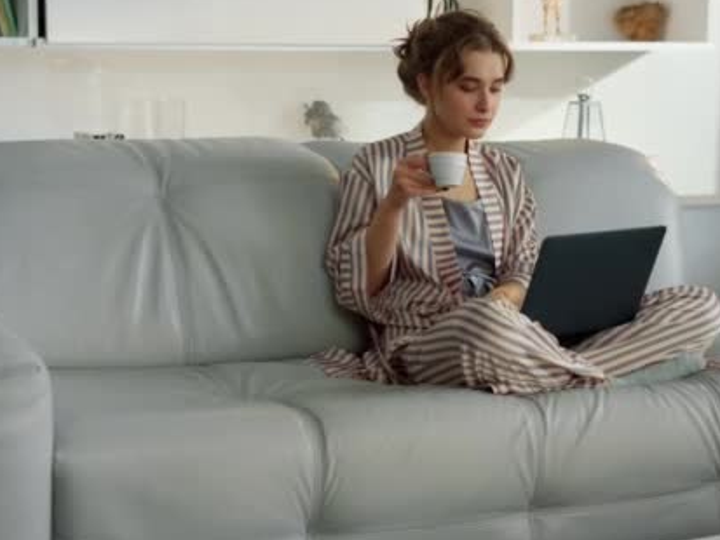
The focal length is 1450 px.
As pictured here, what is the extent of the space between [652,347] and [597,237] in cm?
24

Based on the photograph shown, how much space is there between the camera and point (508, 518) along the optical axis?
223cm

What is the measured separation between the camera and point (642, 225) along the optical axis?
2952mm

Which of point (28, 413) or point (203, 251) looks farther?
point (203, 251)

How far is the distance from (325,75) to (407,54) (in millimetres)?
1679

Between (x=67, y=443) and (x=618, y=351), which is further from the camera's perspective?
(x=618, y=351)

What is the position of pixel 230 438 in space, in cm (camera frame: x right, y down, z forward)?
(-18, 24, 203)

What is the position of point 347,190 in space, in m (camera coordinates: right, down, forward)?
(-0.02, -0.14, 2.65)

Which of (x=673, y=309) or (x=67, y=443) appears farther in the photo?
(x=673, y=309)

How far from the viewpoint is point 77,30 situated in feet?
12.7

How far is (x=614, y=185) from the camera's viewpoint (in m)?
2.95

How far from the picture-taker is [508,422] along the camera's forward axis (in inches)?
86.8

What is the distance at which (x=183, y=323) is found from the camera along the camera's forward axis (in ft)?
8.47

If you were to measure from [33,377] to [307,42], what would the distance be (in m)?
2.41

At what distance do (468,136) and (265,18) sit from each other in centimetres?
156

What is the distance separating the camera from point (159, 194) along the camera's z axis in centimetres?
266

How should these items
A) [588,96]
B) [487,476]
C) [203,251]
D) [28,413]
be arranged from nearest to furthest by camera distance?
[28,413], [487,476], [203,251], [588,96]

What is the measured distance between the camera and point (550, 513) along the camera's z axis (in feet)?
7.43

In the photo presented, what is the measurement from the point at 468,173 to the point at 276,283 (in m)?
0.42

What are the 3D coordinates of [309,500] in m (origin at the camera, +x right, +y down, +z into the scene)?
(-0.07, 0.33, 2.08)

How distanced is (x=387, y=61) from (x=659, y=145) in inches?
39.4

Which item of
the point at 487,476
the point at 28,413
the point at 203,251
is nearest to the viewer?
the point at 28,413

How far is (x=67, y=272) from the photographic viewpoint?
8.20 ft
